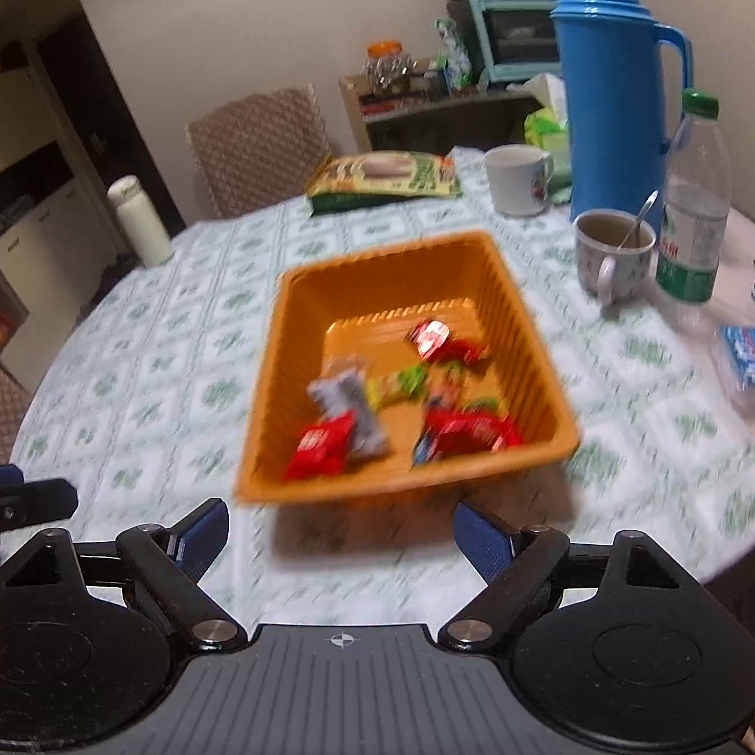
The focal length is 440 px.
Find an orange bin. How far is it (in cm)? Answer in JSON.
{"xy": [360, 302], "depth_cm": 43.8}
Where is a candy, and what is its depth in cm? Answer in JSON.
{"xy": [321, 452], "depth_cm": 29.3}
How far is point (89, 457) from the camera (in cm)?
43.4
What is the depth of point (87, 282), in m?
2.55
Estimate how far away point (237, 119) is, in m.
1.11
